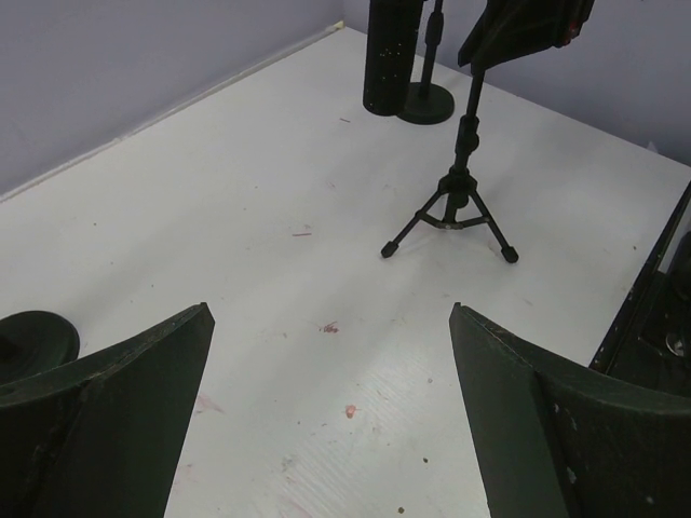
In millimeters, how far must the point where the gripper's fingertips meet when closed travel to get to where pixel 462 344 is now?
46

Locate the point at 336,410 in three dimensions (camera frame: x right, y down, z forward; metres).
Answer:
(-0.012, 0.142, 0.409)

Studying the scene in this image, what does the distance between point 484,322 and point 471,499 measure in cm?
31.3

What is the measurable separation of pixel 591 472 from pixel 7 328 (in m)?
0.548

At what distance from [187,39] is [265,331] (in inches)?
20.54

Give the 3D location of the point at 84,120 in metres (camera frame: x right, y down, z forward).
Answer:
(-0.393, -0.214, 0.623)

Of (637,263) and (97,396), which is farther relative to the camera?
(637,263)

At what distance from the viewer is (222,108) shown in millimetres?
714

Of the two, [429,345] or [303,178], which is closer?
[429,345]

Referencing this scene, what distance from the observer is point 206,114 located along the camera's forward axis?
0.703 metres

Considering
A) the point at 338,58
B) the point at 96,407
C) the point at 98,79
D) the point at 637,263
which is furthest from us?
the point at 338,58

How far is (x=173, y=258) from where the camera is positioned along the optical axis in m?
0.519

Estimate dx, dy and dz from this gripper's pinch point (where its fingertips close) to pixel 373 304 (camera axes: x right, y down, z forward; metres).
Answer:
(0.034, 0.027, 0.333)

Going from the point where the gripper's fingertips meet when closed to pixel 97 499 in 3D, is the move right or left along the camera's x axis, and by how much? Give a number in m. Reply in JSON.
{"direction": "left", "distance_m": 0.044}

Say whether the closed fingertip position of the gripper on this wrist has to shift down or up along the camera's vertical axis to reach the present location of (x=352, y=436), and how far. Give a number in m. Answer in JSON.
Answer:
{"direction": "down", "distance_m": 0.142}

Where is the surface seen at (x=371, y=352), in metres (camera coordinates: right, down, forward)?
(0.025, 0.093, 0.446)

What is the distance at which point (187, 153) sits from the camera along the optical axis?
2.104ft

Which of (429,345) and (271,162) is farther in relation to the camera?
(271,162)

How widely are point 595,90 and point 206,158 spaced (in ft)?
2.108

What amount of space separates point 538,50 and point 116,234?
0.520m

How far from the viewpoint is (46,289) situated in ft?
1.602

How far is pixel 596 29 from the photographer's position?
0.647 metres

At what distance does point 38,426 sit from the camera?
6.8cm

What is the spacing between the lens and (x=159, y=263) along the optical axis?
0.514 meters

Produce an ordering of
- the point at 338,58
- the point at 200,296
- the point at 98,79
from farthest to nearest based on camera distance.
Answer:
the point at 338,58
the point at 98,79
the point at 200,296

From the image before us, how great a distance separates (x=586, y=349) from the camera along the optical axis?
45.1 cm

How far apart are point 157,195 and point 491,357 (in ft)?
1.893
